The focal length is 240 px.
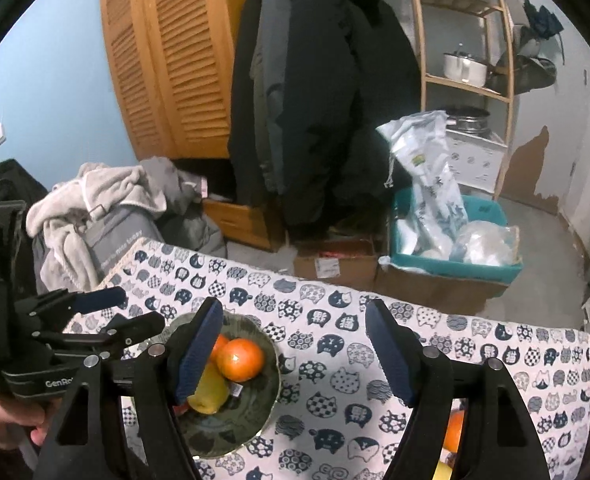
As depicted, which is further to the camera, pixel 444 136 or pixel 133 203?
pixel 133 203

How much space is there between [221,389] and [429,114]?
0.669 metres

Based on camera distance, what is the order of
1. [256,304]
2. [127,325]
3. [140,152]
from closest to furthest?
[127,325], [256,304], [140,152]

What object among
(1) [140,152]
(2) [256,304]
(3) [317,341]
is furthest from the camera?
(1) [140,152]

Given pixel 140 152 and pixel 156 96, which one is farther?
pixel 140 152

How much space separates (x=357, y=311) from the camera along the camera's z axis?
36.0 cm

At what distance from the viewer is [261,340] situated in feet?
1.089

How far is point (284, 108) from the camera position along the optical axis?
1.619ft

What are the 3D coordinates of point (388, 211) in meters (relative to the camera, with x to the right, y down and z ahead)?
(0.254, -0.077, 0.630)

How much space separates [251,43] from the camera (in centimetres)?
46.7

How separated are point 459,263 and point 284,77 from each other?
1.843 ft

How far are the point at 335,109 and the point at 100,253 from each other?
26.58 inches

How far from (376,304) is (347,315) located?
273 mm

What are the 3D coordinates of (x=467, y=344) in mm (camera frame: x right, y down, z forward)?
(273, 164, 287)

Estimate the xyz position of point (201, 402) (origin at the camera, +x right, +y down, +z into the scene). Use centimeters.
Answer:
(-12.0, 20.9, 24.5)

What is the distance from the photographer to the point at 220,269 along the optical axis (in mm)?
467

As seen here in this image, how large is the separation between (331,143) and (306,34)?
27.3 centimetres

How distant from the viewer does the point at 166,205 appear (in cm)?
78.3

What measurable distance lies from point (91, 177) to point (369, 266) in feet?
2.980

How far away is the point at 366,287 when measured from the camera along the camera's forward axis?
78.0 centimetres

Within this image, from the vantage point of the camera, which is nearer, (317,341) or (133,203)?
(317,341)

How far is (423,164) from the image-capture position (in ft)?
1.474

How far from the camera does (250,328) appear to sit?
37.4 centimetres
